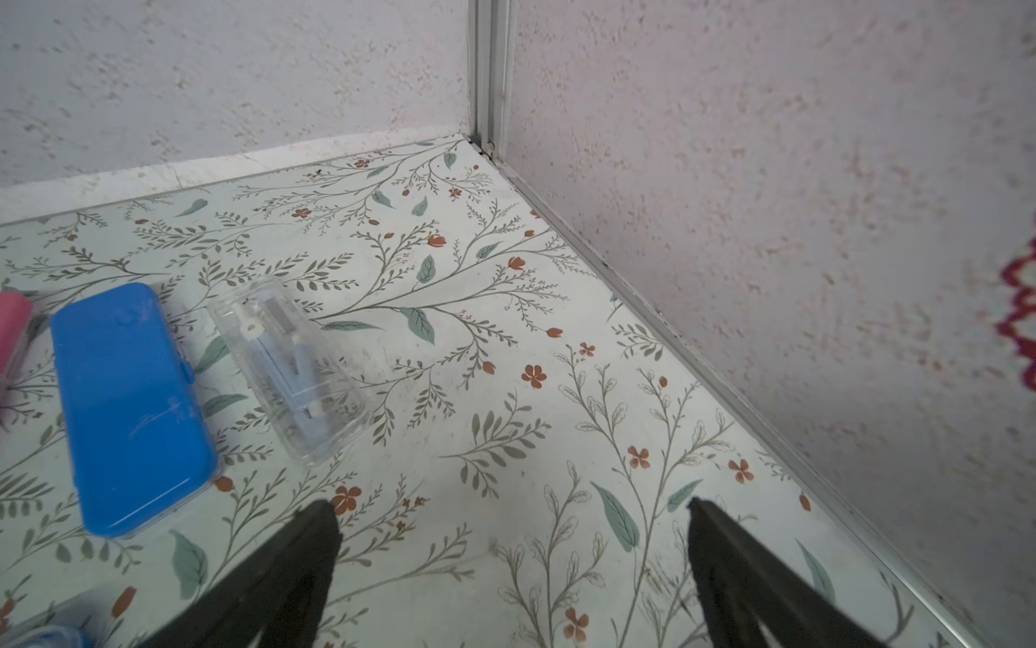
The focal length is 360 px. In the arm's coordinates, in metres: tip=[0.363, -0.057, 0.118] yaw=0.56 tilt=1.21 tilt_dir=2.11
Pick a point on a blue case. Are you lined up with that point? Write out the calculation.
Blue case: at (142, 449)
Spot straight below the gripper: (503, 593)
Error right in the image ≈ -0.185 m
Error up in the image ≈ 0.049 m
Image right, in the arm's axes = (cos(yaw), sin(yaw)) = (cos(0.56), sin(0.56)) = (0.847, 0.531)
Image up, in the arm's axes = (-sin(yaw), cos(yaw)) = (-0.531, 0.847)
Move = error right × image right + error up × image up = -0.185 × (0.847, 0.531) + 0.049 × (-0.531, 0.847) = (-0.183, -0.057) m
Goal = tip + move = (0.363, -0.057) + (-0.183, -0.057) = (0.180, -0.114) m
Distance to move = √((-0.183)² + (-0.057)²) = 0.192 m
Lined up (within 0.02 m)? 0.192 ≥ 0.02, so no
